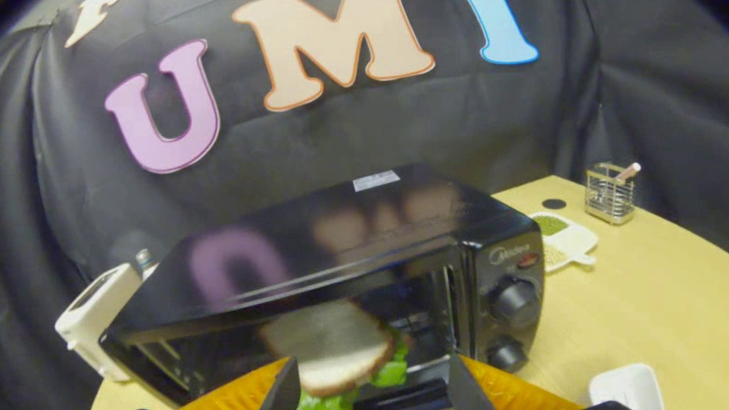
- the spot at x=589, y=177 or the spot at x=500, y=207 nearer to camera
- the spot at x=500, y=207
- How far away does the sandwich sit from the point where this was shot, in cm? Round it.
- 20 cm
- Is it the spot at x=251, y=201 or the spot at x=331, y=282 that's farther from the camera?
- the spot at x=251, y=201
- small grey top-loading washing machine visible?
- no
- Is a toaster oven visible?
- yes
